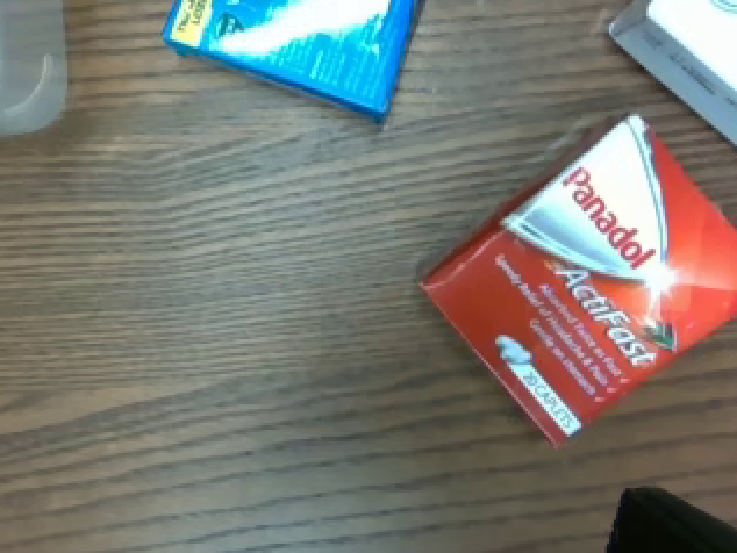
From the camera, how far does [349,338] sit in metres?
0.287

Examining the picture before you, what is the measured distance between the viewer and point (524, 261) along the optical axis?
0.836 feet

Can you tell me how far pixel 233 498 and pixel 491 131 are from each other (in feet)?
0.554

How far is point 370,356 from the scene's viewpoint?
0.287 metres

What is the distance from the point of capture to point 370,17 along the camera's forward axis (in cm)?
24.8

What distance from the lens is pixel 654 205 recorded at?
0.255m

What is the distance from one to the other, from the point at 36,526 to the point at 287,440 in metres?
0.110

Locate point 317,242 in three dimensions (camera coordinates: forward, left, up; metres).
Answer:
(0.284, 0.020, 0.013)

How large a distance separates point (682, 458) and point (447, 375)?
87mm

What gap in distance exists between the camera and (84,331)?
0.284 metres

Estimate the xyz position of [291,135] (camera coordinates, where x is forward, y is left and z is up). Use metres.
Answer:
(0.280, 0.029, 0.053)

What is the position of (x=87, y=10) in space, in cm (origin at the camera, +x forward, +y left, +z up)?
(27.5, 10.9, 10.3)

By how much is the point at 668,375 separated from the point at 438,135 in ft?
0.387

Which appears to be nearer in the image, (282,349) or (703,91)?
(703,91)

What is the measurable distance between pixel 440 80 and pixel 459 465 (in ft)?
0.466

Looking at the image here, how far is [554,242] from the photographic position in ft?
0.835

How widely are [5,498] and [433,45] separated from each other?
0.244 m

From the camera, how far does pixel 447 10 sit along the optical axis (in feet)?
0.913

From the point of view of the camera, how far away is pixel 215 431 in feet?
0.946

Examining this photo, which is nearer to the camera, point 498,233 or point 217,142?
point 498,233

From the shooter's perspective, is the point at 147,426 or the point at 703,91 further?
the point at 147,426
